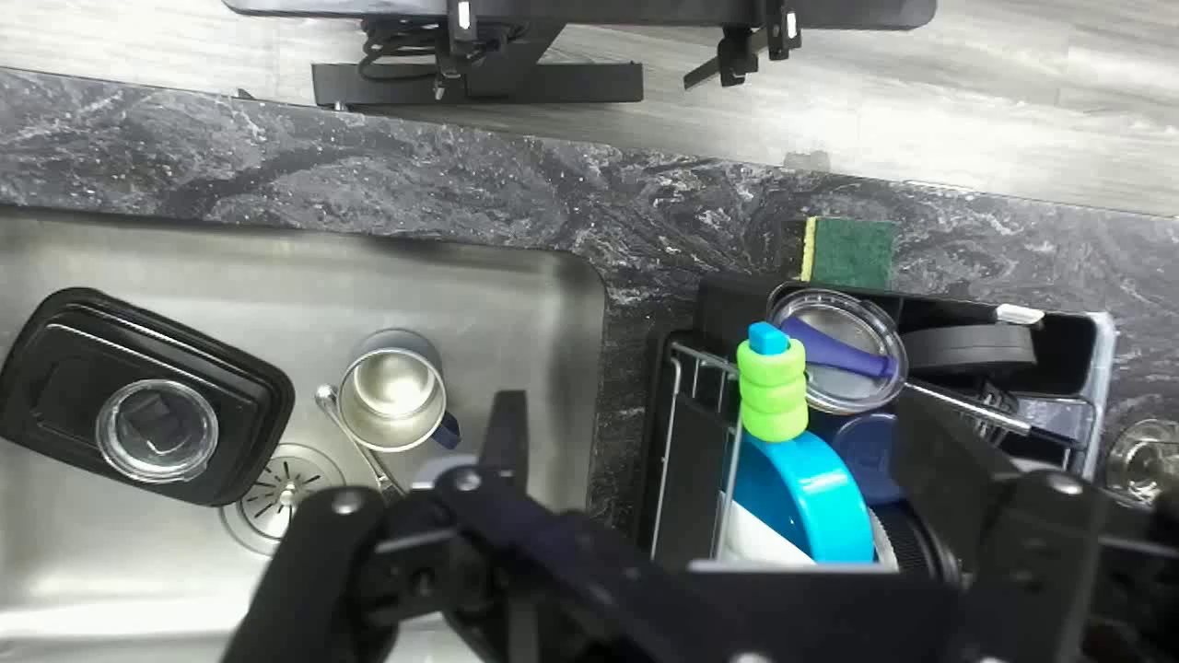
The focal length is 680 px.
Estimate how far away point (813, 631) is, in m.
0.084
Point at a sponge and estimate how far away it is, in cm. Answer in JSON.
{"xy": [855, 250], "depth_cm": 56.9}
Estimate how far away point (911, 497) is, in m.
0.153
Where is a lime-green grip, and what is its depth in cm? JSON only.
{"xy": [772, 387], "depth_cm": 37.1}
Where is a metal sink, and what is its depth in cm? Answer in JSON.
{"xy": [516, 304], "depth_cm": 67.4}
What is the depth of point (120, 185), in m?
0.444
